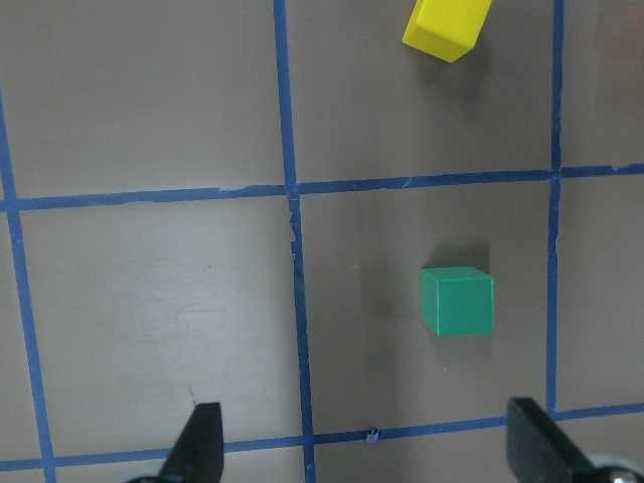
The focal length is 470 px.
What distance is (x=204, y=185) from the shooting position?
1.335ft

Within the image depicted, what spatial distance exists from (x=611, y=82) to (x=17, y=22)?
51.3 centimetres

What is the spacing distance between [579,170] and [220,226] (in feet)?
1.088

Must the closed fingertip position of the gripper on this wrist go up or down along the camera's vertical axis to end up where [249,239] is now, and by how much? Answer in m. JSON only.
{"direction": "up", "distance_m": 0.060}

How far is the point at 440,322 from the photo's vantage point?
388 mm

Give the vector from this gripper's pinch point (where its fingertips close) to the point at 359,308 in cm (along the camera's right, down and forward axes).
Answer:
(2.0, 0.3, 27.3)

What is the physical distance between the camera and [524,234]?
43.5 cm

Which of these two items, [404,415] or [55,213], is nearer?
[55,213]

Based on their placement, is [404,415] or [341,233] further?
[404,415]

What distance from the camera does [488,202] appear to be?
428 millimetres

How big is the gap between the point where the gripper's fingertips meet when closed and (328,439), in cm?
31.7

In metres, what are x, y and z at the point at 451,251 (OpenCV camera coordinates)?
(0.117, 0.007, 0.432)

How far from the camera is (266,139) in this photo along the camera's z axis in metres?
0.405

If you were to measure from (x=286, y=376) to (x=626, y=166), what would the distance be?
1.224 ft

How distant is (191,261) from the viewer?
0.415 metres

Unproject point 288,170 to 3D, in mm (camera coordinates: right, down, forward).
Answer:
(-32, -64, 410)

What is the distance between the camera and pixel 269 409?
440 mm

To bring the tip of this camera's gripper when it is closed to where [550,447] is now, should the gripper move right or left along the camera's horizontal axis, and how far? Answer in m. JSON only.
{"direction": "right", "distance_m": 0.044}

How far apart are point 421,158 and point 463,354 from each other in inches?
7.51

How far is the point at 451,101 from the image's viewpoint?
413mm

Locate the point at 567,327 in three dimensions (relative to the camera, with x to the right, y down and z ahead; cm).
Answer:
(23.5, 8.2, 45.1)

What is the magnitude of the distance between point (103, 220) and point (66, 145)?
69mm

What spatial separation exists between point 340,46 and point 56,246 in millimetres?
299

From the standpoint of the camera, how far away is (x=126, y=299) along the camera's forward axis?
41.5 centimetres
